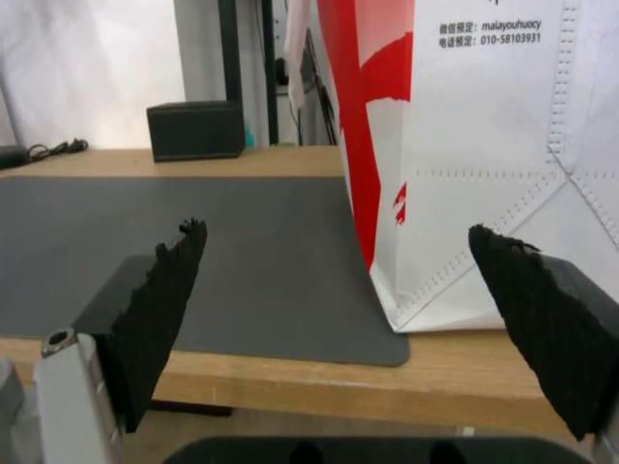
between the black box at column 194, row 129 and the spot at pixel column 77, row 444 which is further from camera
black box at column 194, row 129
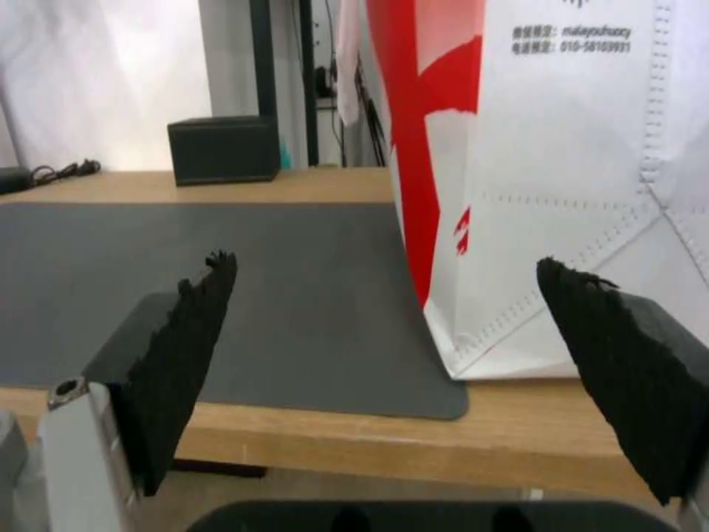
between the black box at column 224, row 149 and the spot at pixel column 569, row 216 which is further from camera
black box at column 224, row 149
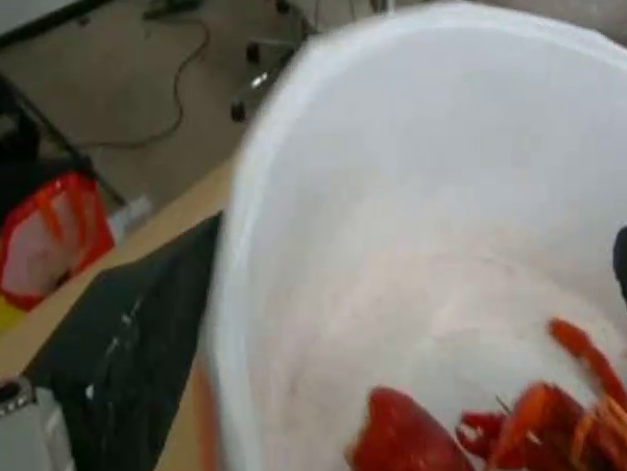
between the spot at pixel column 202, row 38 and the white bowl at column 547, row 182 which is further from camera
spot at pixel column 202, row 38
